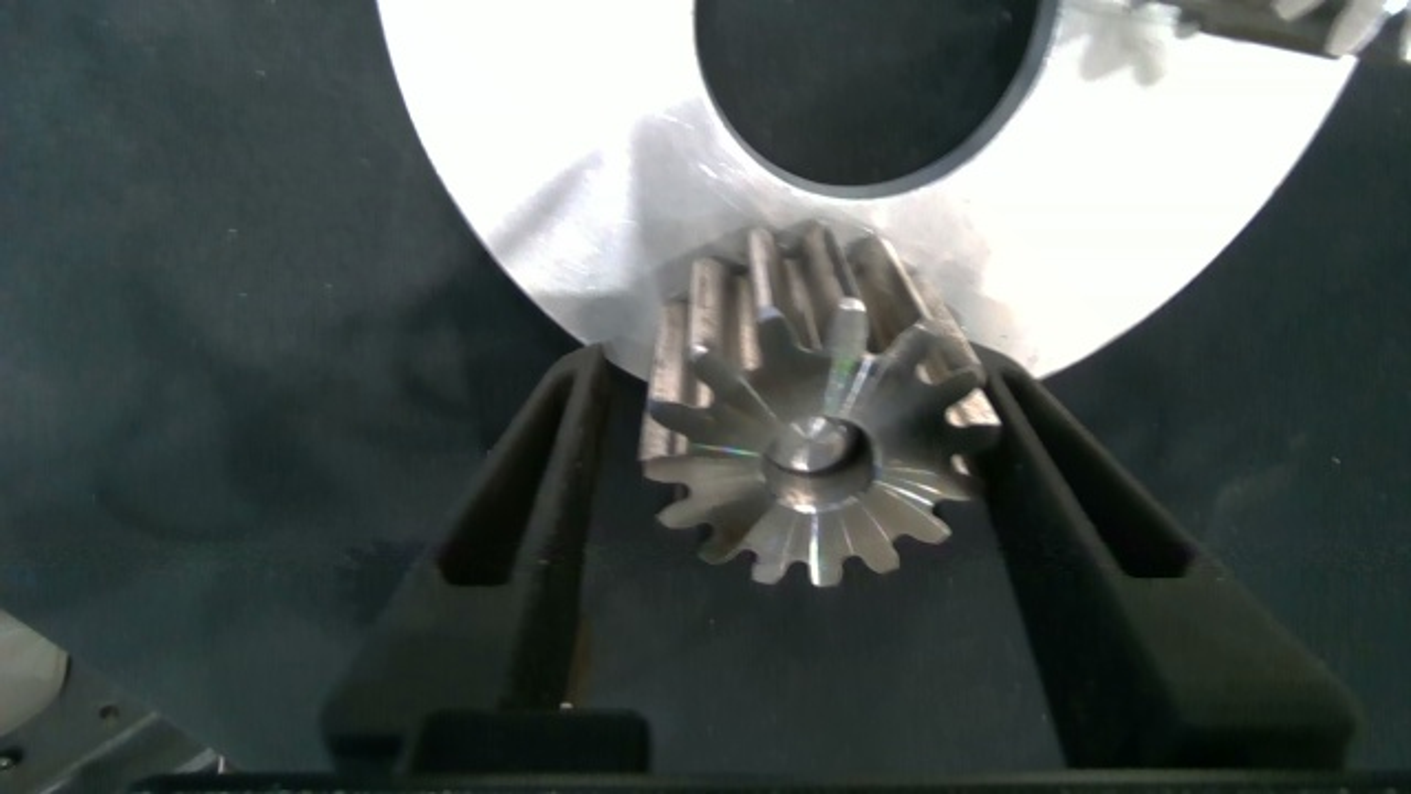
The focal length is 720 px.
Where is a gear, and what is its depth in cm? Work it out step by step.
Position in the image: (821, 415)
Edge pixels: (652, 384), (994, 433)
Size in pixels = sqrt((994 - 652)^2 + (433 - 384)^2) = 345 px
True size: about 4.7 cm
Distance = focal length * true size / size in pixels = 720 * 4.7 / 345 = 9.8 cm
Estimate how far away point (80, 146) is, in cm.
11.7
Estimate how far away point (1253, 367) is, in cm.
13.1
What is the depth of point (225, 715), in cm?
20.2
